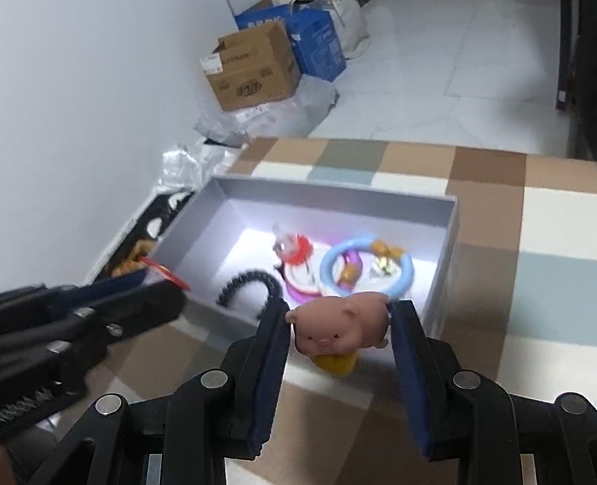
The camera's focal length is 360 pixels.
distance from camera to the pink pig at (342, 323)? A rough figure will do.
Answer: 106mm
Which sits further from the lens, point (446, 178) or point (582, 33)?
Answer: Point (582, 33)
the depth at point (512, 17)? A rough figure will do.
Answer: 1309mm
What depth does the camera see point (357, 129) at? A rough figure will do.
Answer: 1070mm
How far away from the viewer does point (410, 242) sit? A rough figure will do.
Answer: 219mm
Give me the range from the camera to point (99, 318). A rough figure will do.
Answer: 117mm
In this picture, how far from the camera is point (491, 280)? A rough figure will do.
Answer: 202mm
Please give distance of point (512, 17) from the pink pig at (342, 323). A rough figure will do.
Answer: 1944mm
